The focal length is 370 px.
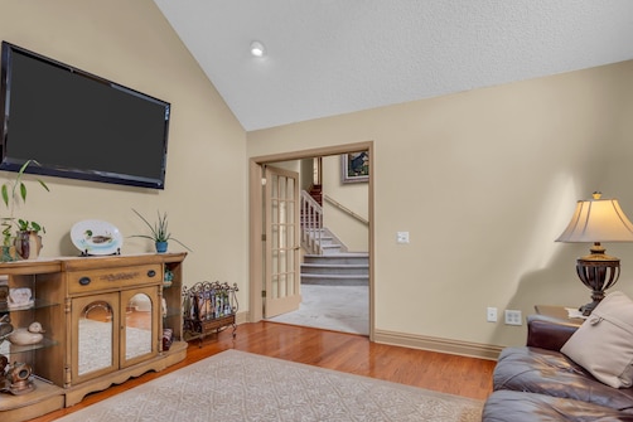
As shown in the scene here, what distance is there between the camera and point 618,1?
2.64 meters

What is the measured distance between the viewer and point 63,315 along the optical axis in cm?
221

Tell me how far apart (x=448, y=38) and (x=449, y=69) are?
276 mm

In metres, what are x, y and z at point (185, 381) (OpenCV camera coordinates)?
(-0.95, 1.24, 2.58)

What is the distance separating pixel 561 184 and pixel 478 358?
1.60 meters

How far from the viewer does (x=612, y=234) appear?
232cm

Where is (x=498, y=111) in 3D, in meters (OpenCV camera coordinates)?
(1.56, -0.85, 3.28)

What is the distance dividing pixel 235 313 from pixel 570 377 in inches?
120

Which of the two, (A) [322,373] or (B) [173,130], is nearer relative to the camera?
(A) [322,373]

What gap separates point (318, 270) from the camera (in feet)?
25.1

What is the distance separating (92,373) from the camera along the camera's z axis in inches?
92.9

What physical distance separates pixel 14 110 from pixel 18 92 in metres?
0.12

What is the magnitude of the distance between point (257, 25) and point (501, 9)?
1.99 metres

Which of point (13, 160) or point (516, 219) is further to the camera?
point (516, 219)

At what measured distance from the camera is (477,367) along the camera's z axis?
9.91 ft

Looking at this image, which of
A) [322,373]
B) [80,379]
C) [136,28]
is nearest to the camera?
[80,379]

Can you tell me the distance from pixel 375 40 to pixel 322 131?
43.2 inches

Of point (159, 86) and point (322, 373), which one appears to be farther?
point (159, 86)

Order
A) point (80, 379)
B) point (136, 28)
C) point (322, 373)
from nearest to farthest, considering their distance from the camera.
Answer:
point (80, 379) < point (322, 373) < point (136, 28)

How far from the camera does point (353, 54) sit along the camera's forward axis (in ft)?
11.3

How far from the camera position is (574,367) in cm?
183

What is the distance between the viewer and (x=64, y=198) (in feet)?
8.81

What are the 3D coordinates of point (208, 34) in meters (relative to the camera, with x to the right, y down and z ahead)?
(-1.05, -1.70, 3.61)
